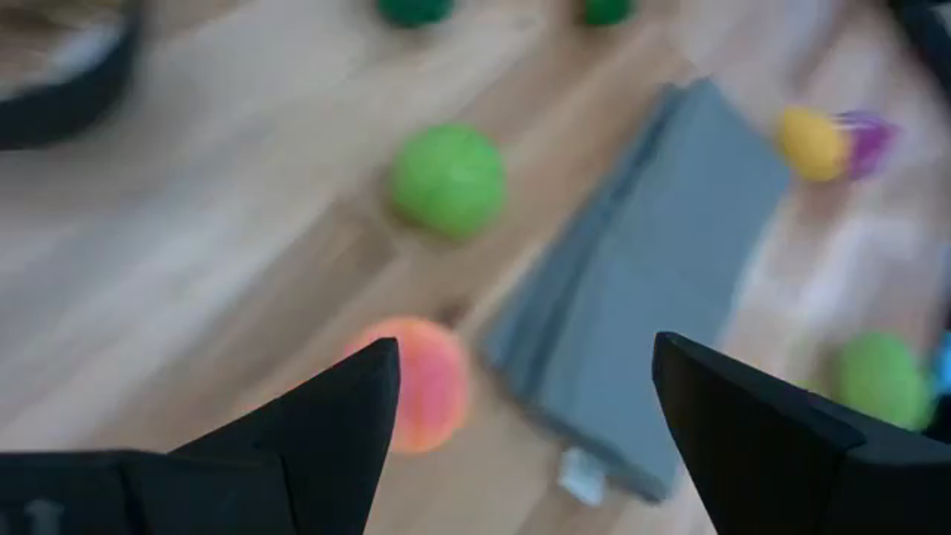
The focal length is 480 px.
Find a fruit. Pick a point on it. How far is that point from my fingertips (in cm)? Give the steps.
Where the fingertips would meet: at (524, 356), depth: about 11.0 cm
Fruit: at (416, 378), depth: about 17.5 cm
Forward = object depth - fingertip depth = 17.5 - 11.0 = 6.5 cm
Right of the fingertips: about -3.3 cm
Down from the fingertips: about 1.9 cm
Total distance = sqrt(forward^2 + right^2 + down^2) = sqrt(6.5^2 + (-3.3)^2 + 1.9^2) = 7.5 cm
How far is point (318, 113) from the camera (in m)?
0.224
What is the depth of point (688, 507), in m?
0.272
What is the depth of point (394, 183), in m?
0.209
